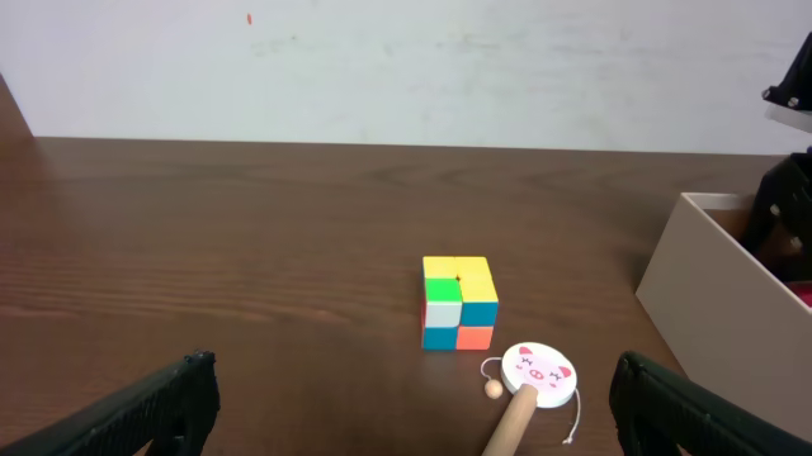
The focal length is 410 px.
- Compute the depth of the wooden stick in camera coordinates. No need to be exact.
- 245 mm
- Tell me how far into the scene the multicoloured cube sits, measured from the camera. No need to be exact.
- 279 mm
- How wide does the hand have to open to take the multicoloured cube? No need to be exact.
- 50 mm
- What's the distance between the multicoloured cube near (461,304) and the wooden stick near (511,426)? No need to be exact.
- 80 mm
